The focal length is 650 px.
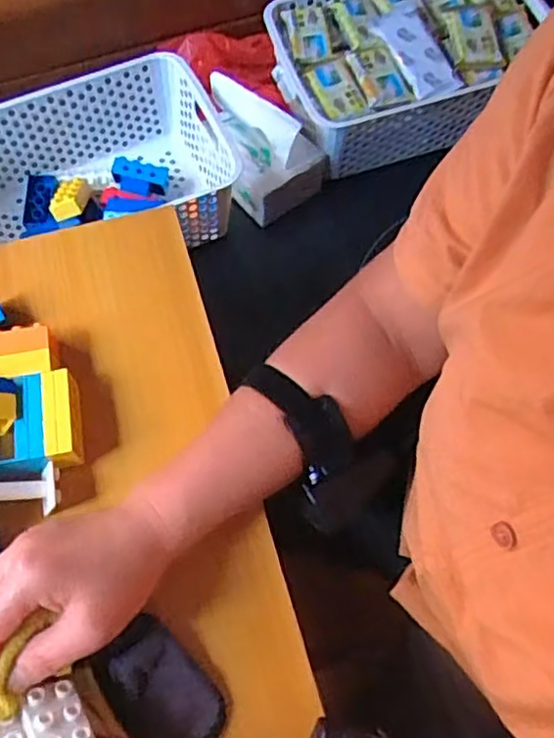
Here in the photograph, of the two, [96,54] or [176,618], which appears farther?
[96,54]

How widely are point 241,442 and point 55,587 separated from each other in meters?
0.140

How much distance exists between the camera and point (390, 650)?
0.564 meters

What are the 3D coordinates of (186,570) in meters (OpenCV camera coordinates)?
(-0.060, 0.134, 0.430)

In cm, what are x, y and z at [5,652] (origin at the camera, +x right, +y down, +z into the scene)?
(-15.3, 16.0, 35.9)

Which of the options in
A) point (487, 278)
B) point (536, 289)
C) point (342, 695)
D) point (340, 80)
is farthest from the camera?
point (340, 80)

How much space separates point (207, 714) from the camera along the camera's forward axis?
0.404 m

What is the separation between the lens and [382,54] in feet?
2.466

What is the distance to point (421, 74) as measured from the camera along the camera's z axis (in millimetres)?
735

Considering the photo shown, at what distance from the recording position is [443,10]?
0.785m

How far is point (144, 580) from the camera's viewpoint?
1.243ft

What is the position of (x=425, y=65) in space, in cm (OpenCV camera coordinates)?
(16.6, -34.3, 74.1)

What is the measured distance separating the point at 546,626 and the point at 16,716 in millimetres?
289

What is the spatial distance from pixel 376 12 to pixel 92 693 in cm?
77.2

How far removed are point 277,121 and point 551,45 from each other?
464 millimetres

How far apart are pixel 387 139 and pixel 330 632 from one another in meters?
0.546

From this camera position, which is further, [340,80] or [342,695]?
[340,80]

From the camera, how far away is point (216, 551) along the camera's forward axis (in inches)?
16.99

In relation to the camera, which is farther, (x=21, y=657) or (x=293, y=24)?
(x=293, y=24)

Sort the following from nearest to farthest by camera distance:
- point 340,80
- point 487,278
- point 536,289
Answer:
point 536,289, point 487,278, point 340,80

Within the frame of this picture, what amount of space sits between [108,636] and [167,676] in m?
0.072

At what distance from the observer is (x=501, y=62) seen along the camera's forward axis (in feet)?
2.430

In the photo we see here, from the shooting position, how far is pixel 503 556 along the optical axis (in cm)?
30.9
